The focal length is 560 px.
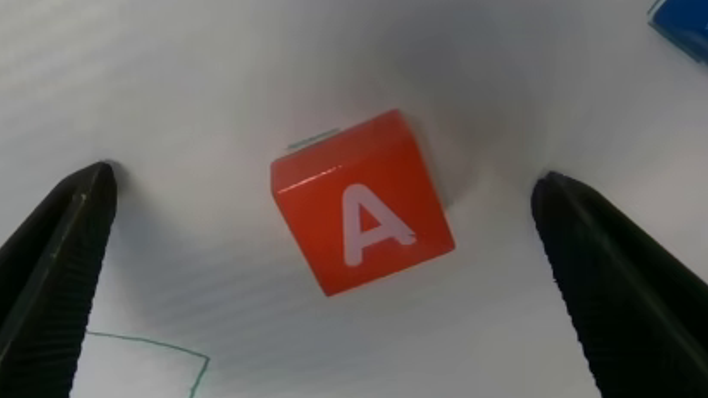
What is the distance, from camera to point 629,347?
9.2 cm

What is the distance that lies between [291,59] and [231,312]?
0.214ft

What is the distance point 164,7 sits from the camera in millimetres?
103

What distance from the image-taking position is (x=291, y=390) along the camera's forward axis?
0.501 feet

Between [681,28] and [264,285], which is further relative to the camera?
[264,285]

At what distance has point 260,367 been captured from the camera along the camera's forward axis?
0.483 feet

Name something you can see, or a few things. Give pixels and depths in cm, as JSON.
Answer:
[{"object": "block", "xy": [364, 223], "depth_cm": 11.3}]

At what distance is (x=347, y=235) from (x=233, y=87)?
0.125 ft

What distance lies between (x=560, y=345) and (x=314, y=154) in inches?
3.56

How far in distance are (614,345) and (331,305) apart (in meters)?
0.07

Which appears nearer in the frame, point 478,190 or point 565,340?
point 478,190

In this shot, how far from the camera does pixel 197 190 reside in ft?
0.40

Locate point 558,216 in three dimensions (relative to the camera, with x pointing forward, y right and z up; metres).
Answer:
(0.119, 0.041, -0.004)

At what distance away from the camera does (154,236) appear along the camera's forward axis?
0.12m

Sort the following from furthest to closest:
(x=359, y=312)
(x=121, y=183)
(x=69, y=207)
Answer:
(x=359, y=312) > (x=121, y=183) > (x=69, y=207)

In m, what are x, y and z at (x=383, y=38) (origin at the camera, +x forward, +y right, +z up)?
(0.113, 0.005, 0.032)

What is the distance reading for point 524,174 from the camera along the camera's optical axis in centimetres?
13.1

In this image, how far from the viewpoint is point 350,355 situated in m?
0.15
